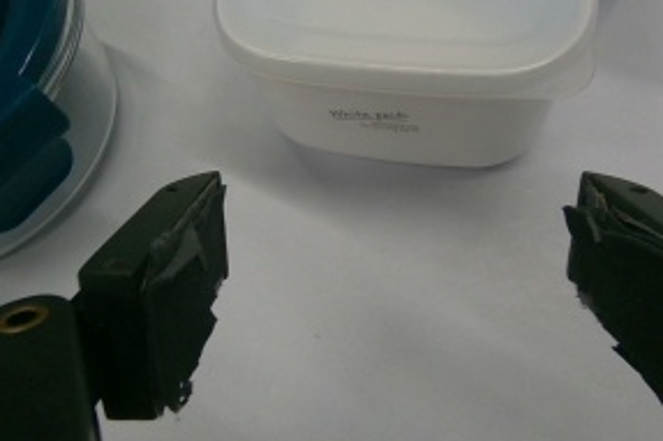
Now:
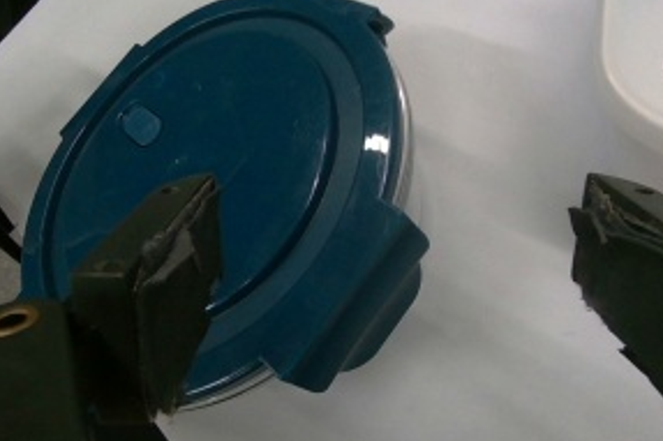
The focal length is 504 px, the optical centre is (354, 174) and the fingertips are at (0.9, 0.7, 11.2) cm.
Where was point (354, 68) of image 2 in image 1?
out of view
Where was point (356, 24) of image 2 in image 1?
out of view
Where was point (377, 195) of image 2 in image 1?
[17, 71]
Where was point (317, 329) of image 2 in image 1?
out of view
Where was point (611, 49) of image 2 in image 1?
out of view
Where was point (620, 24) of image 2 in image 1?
out of view
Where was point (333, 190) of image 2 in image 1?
out of view
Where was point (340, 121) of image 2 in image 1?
[7, 19]
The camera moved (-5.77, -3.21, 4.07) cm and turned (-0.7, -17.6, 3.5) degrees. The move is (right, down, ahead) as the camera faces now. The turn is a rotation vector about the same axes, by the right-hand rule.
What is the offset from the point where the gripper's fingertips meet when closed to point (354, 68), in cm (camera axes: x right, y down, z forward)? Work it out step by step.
Same point in image 1: out of view, so can't triangulate
Depth by eye ≈ 15.2 cm
Right of the camera = (x - centre x) · depth / focal length = (354 - 354) · 15.2 / 504 = 0.0 cm
Down from the camera = (y - centre y) · depth / focal length = (68 - 174) · 15.2 / 504 = -3.2 cm
Offset = (right, down, depth) - fingertips = (0.0, -3.2, 15.2) - (0.9, 0.7, 11.2) = (-0.9, -3.9, 4.0) cm
Would closing now pinch that exact spot? no
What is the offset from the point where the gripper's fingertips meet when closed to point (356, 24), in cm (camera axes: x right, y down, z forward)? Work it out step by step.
Same point in image 1: out of view, so can't triangulate
Depth by eye ≈ 16.0 cm
Right of the camera = (x - centre x) · depth / focal length = (356 - 354) · 16.0 / 504 = 0.1 cm
Down from the camera = (y - centre y) · depth / focal length = (24 - 174) · 16.0 / 504 = -4.8 cm
Offset = (right, down, depth) - fingertips = (0.1, -4.8, 16.0) - (0.9, 0.7, 11.2) = (-0.8, -5.5, 4.8) cm
Would closing now pinch that exact spot? no
